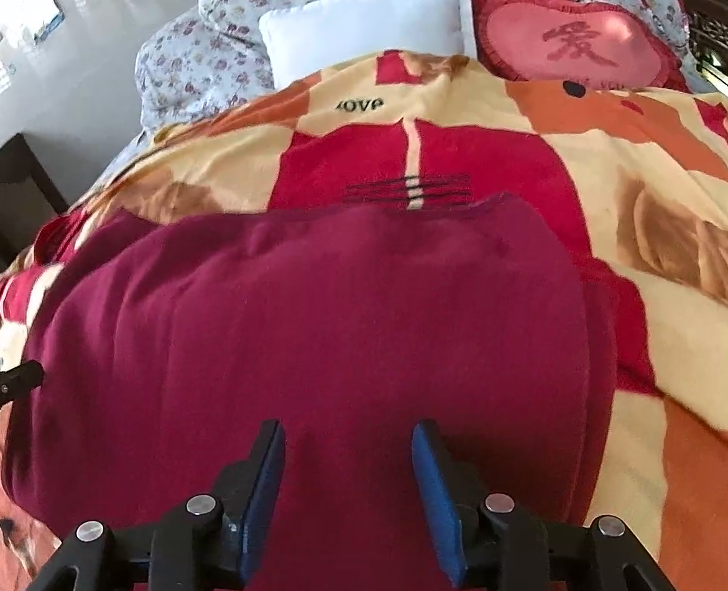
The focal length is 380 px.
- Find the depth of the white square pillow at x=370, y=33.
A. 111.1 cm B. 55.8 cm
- B
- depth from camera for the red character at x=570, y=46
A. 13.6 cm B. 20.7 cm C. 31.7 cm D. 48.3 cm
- D
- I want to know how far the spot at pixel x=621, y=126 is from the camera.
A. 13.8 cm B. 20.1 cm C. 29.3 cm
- C
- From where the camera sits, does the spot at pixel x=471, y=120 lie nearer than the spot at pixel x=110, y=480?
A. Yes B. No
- B
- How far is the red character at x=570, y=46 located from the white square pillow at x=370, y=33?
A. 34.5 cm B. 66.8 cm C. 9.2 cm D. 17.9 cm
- A
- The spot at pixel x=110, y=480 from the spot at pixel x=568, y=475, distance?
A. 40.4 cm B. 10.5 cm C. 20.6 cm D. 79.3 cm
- C
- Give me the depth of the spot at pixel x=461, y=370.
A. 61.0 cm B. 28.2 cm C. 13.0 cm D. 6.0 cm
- C
